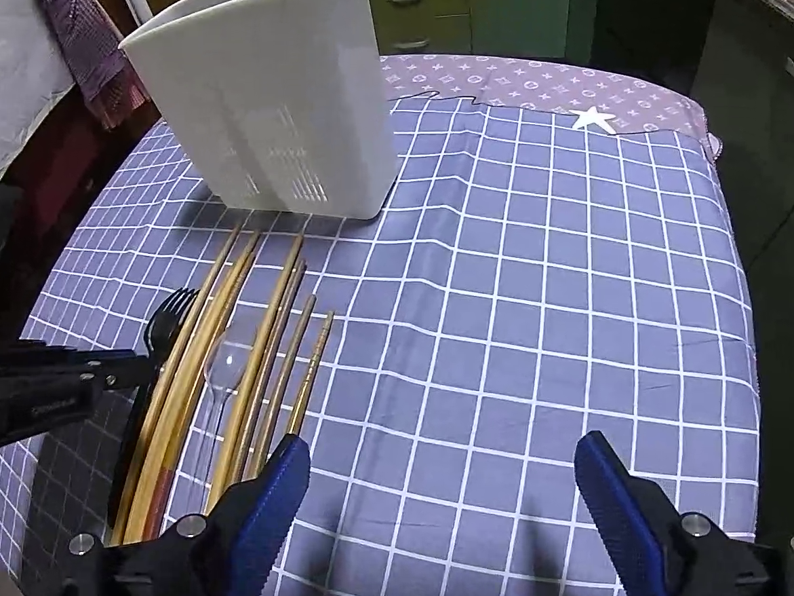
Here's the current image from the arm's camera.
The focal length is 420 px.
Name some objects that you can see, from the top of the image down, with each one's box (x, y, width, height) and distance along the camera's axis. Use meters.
wooden chopstick: [111, 223, 132, 320]; 0.212 m
wooden chopstick: [205, 234, 98, 276]; 0.195 m
wooden chopstick: [122, 235, 136, 307]; 0.200 m
black fork: [106, 288, 92, 241]; 0.230 m
wooden chopstick: [245, 295, 71, 184]; 0.200 m
clear plastic spoon: [188, 320, 67, 191]; 0.220 m

